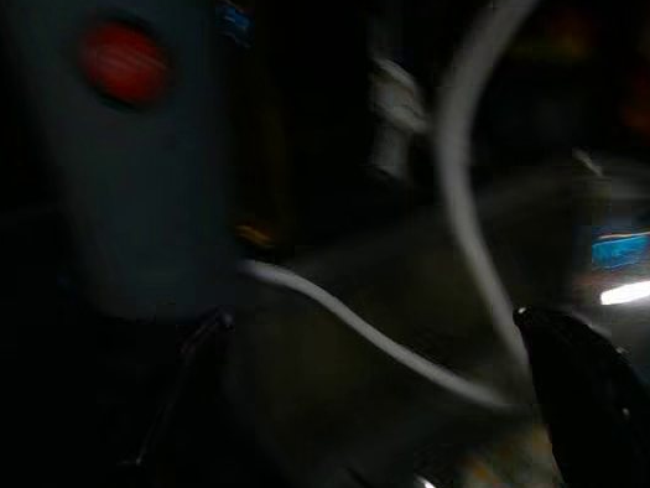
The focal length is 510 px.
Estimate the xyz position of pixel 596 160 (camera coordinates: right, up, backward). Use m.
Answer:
(0.307, 0.095, -0.561)

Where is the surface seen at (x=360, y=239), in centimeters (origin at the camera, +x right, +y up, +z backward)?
(3.2, 0.4, -44.6)

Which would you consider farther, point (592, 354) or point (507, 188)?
point (507, 188)

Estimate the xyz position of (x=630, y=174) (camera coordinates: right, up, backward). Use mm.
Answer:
(327, 75, -529)

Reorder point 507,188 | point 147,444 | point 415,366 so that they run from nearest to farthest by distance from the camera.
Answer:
point 147,444 < point 415,366 < point 507,188

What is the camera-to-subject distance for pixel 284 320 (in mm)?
405

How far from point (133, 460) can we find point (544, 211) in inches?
22.24

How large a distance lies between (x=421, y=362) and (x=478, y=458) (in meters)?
0.118

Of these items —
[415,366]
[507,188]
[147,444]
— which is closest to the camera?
[147,444]

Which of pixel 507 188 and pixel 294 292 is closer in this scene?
pixel 294 292

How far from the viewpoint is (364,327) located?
0.401 meters

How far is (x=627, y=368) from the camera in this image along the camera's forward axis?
3.16 inches

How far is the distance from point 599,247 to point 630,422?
0.553 m

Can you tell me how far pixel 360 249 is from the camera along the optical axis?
447 millimetres

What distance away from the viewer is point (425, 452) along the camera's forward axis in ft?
1.452

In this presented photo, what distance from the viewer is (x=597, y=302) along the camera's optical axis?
568mm

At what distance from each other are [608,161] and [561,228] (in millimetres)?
90

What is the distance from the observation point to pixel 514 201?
549 mm

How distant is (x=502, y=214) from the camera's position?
1.778ft

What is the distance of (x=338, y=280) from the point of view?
1.443ft

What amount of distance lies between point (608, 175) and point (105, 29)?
20.60 inches

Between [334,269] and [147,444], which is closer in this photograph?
[147,444]

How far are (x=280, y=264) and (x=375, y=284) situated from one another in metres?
0.096
